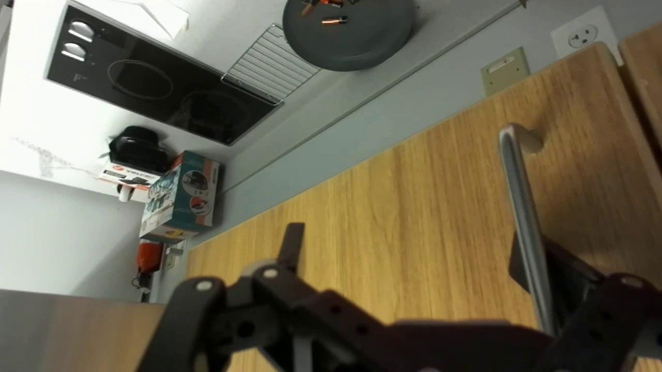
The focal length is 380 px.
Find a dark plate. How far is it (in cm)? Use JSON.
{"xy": [348, 47], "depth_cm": 81.6}
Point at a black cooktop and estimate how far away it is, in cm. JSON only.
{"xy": [111, 63], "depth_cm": 88.0}
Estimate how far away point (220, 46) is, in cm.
84.4
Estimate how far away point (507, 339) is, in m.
0.09
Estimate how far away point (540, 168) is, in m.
0.18
